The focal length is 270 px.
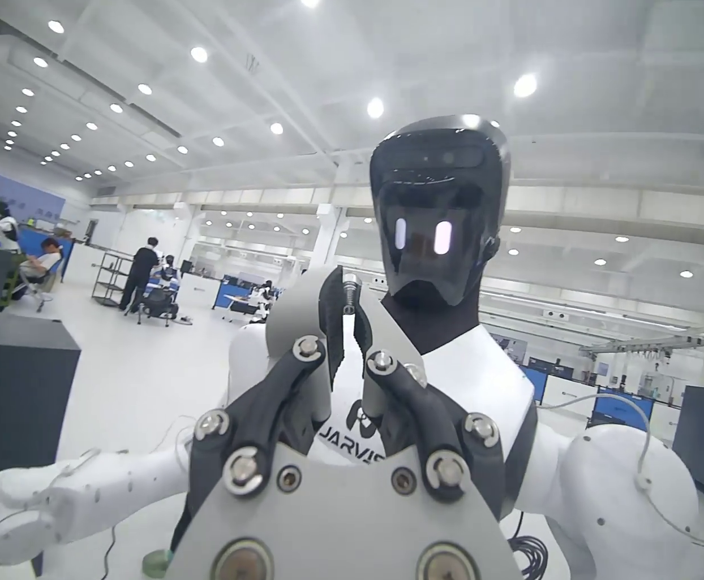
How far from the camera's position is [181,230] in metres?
6.61

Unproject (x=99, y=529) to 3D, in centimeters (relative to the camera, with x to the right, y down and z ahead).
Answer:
(-36.3, 34.5, 33.4)

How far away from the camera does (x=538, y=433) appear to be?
0.880 ft

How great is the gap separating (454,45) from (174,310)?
599.9 cm

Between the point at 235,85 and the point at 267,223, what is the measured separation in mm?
3433

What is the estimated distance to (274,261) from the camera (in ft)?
22.83

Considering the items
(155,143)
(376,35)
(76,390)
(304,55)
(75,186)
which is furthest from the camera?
(75,186)

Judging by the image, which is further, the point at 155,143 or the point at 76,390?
the point at 155,143

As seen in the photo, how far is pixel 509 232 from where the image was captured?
5123mm

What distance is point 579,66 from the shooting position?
2.59 meters

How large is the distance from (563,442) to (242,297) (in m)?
7.25

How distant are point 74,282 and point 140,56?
13.870ft

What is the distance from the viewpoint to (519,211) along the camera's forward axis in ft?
13.97

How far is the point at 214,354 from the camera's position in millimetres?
4250

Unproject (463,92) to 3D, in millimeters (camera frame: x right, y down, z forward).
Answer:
(1354, -2402, 3216)

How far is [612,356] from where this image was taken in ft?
16.96

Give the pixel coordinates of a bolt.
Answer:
(350, 291)

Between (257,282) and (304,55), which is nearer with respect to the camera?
(304,55)
